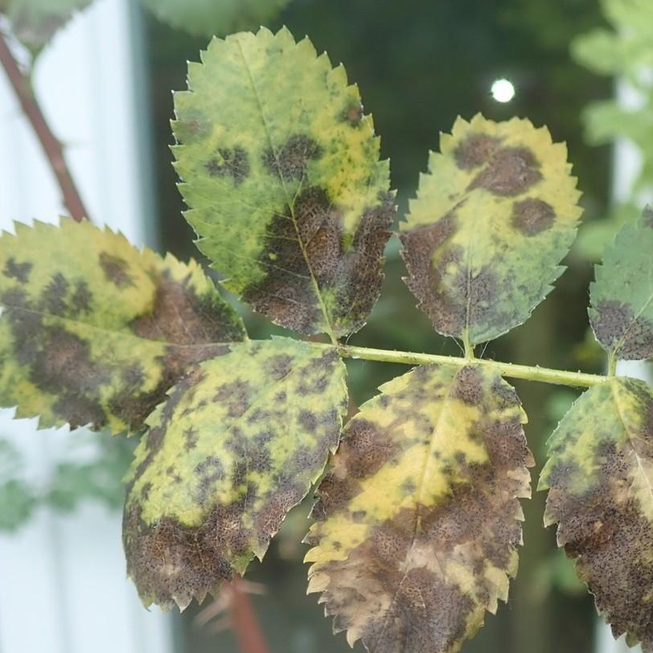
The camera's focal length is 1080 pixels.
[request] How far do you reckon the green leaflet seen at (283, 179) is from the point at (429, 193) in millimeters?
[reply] 17 mm
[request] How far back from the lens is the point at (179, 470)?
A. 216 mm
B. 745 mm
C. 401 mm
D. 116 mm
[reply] D
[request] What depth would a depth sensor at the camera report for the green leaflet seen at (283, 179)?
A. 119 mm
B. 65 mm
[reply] A
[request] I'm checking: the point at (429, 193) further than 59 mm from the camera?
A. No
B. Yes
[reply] B
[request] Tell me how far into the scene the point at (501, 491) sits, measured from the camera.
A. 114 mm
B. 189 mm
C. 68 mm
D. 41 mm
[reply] A
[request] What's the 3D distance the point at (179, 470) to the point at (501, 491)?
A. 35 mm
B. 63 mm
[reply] A
